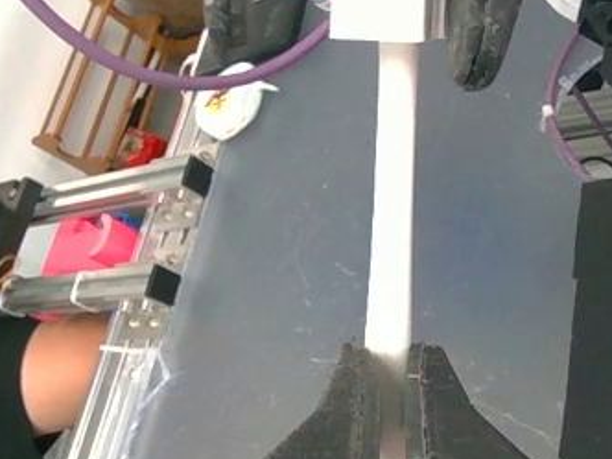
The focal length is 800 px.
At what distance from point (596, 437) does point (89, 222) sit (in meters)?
0.607

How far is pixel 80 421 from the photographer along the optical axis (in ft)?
2.362

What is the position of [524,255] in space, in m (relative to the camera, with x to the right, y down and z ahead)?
(0.137, 0.016, 0.486)

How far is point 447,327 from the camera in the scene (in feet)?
1.654

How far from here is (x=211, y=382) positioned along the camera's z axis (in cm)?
63.7

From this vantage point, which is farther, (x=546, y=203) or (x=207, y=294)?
(x=207, y=294)

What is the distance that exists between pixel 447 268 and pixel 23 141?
76.45 inches

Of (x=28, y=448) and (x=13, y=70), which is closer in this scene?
(x=28, y=448)

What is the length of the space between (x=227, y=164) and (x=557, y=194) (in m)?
0.349

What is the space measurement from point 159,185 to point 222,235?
0.335 feet

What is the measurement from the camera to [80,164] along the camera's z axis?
2.338m

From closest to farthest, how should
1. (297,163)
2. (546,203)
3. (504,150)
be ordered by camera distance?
(546,203), (504,150), (297,163)

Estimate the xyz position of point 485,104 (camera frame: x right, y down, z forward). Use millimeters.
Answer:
(130, -90, 565)

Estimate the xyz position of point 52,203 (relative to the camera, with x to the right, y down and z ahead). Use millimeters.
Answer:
(-266, -27, 896)

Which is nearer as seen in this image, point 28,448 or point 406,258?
point 406,258

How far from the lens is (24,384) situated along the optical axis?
89.3 centimetres

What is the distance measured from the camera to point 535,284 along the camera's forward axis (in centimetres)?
47.2

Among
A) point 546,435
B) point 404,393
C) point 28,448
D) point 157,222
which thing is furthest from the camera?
point 28,448

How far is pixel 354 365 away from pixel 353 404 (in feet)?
0.058

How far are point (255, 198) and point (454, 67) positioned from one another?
0.592 metres

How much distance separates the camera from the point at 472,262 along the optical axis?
0.513m

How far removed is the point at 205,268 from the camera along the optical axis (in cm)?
70.7

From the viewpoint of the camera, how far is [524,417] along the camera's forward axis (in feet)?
1.441
